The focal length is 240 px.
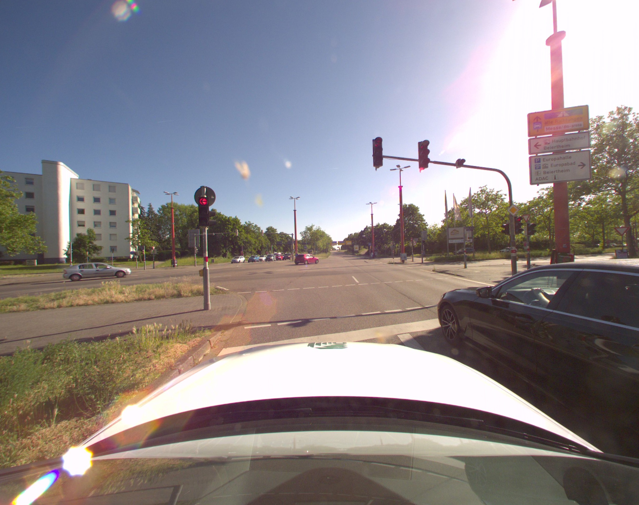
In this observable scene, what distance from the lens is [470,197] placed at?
110ft

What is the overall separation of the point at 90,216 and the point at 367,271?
66173 mm

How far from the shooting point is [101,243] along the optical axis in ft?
178

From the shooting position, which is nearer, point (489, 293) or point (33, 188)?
point (489, 293)

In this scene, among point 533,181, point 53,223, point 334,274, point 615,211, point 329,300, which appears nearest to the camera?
point 329,300

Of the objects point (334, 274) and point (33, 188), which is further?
point (33, 188)

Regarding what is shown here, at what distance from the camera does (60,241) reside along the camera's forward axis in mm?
48137

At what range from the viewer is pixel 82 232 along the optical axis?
173 ft

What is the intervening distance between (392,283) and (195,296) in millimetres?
8771

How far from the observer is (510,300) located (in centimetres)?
278

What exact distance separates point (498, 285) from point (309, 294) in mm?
6804

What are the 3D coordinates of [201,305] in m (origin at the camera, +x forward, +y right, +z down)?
(7.33, -3.75, 1.66)

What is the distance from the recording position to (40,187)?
49.7m

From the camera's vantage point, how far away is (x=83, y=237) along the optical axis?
43.4 meters

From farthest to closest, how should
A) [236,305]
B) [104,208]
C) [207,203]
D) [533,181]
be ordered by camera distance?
[104,208] > [533,181] > [236,305] > [207,203]

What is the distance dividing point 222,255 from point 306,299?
65915 millimetres

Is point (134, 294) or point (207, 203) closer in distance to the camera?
point (207, 203)

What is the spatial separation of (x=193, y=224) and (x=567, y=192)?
8565 centimetres

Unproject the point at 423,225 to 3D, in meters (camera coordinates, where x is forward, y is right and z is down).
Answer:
(66.52, 27.63, -7.02)

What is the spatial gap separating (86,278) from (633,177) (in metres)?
47.5

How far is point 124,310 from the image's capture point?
7093 mm

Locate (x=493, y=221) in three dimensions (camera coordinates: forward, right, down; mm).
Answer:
(37857, 26864, -4669)

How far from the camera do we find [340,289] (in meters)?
10.2
